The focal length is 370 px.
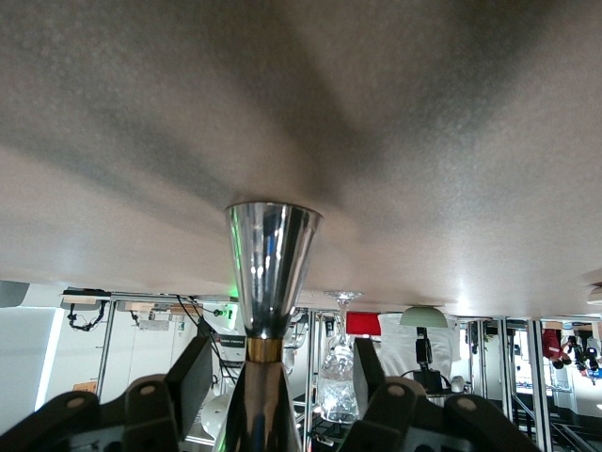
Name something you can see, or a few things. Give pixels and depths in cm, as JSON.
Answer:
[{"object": "shiny steel double-cone jigger", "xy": [268, 283], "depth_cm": 13.0}]

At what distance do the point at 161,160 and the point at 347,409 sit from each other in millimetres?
585

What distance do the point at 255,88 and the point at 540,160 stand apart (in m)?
0.071

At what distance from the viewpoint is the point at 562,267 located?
24.1cm

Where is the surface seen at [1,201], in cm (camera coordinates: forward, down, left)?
(14.8, -1.2, 12.4)

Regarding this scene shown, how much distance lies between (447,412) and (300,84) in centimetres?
9.5

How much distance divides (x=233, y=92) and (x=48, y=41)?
1.15 inches

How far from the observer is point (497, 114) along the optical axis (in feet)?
0.230

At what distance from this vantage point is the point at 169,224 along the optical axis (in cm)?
17.3

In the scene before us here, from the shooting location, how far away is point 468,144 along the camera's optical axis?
8.2cm

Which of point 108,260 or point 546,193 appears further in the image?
point 108,260

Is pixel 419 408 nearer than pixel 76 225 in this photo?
Yes

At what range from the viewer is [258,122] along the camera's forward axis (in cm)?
7.8

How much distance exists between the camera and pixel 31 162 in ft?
0.345

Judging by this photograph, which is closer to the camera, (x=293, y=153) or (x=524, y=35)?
(x=524, y=35)

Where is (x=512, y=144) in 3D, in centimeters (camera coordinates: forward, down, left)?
(8.1, -1.9, -4.7)

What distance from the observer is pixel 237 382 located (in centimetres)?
13.2

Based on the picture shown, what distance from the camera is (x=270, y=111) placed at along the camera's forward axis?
7.3 cm
